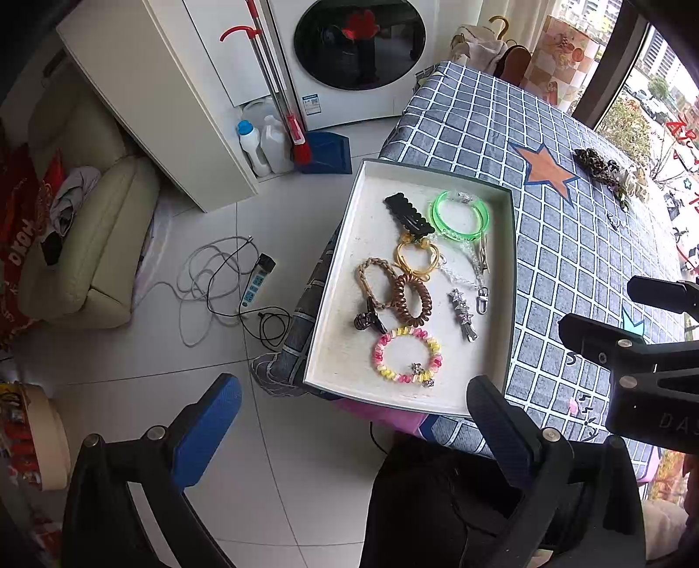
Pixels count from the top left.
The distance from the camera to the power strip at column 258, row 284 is 91.7 cm.
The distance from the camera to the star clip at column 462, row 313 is 29.1 cm.
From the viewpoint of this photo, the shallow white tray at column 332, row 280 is 30.0 cm away.
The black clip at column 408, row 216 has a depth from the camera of 32.6 cm.
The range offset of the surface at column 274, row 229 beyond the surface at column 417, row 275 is 69.6 cm.
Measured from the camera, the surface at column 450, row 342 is 28.8 cm away.
